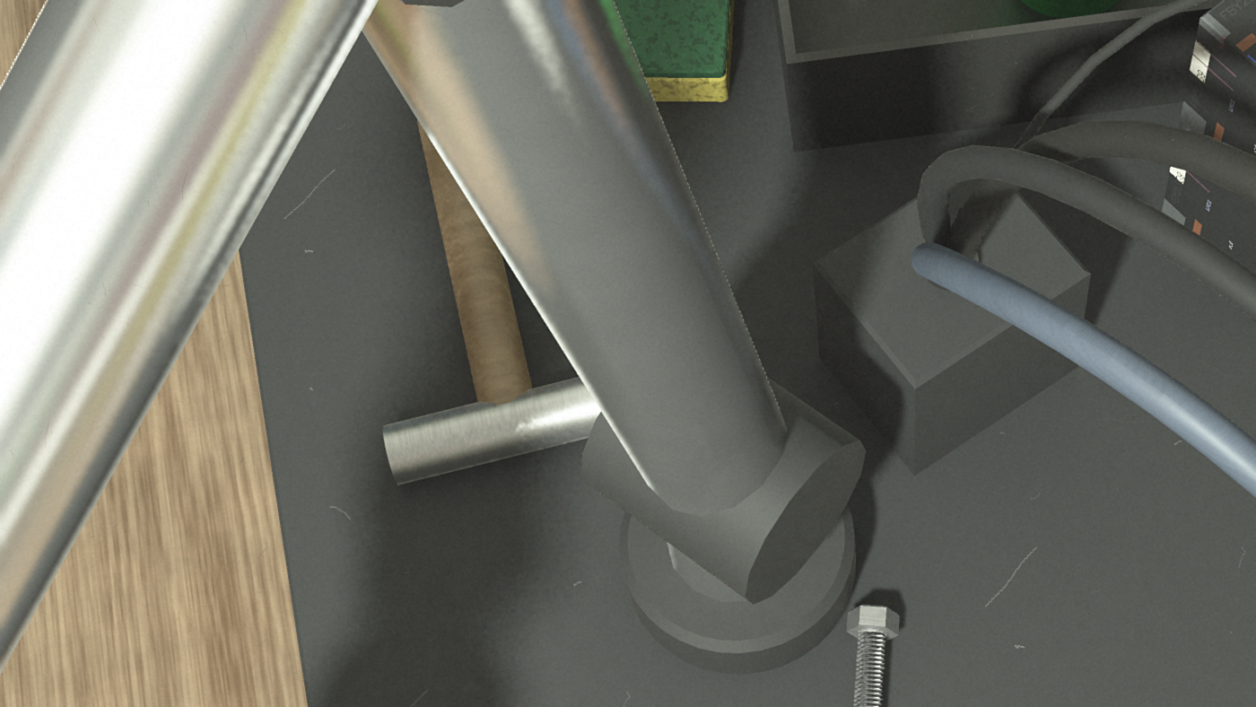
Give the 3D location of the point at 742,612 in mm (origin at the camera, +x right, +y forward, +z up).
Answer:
(47, 965, -106)

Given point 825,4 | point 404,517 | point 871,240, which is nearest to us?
point 871,240

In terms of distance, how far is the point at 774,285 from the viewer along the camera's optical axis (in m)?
1.070

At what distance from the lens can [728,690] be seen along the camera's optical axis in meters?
0.988

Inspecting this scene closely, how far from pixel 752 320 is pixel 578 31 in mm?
522

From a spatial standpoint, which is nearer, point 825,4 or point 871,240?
point 871,240

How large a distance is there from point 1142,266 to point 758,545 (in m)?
0.284

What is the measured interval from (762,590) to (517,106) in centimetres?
38.4

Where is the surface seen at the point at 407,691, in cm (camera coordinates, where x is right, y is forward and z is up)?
(-9.4, 100.2, -14.4)

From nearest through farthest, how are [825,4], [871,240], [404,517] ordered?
[871,240] < [404,517] < [825,4]

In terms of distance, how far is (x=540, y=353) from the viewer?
106.7 cm

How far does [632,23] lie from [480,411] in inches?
8.18

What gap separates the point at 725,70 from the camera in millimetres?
1094

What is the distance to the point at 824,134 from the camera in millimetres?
1087

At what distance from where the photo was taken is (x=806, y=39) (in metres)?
1.123

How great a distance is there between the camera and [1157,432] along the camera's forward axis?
1019 mm

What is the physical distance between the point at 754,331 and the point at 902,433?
9.7 centimetres

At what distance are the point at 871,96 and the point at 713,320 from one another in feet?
1.174

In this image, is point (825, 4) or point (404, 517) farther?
point (825, 4)

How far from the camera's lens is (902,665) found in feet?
3.230

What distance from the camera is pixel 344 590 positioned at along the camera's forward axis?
1026 millimetres

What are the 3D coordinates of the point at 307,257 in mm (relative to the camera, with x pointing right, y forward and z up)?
(-150, 1102, 45)

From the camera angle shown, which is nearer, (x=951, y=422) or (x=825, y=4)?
(x=951, y=422)
